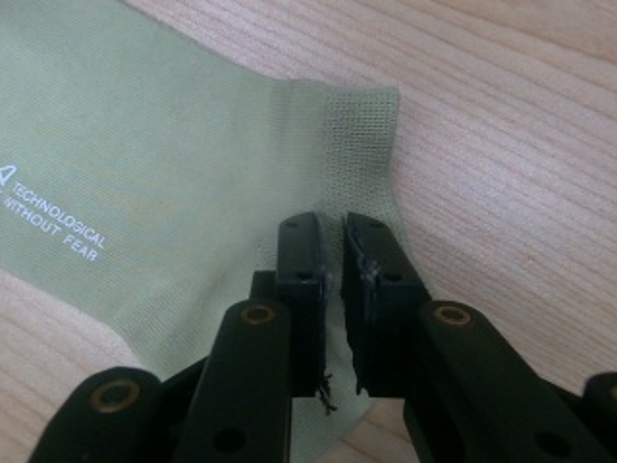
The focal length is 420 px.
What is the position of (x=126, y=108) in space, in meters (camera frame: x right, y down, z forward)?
(-0.051, -0.034, 0.114)

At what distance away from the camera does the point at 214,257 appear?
0.369 ft

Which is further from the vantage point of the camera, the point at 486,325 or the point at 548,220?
the point at 548,220

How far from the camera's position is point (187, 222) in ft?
0.371

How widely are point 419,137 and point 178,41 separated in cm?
7.2

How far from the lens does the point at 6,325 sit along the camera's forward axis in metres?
0.110

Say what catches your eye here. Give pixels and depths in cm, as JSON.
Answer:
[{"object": "sock", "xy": [151, 145], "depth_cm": 11.4}, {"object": "ribbed cuff", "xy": [363, 126], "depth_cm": 9.4}]

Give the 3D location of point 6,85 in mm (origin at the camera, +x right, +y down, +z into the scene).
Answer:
(-85, -41, 113)

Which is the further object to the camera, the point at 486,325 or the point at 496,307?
the point at 496,307

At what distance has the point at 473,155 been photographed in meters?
0.117

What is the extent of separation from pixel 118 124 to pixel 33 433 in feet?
0.286

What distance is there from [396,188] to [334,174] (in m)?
0.023

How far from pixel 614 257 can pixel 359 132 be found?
8.2cm

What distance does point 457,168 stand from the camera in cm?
11.7

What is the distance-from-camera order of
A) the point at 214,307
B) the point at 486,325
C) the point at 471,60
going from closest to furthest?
the point at 486,325 < the point at 214,307 < the point at 471,60

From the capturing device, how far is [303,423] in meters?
0.093

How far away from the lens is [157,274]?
112 mm

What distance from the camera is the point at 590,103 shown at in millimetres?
119
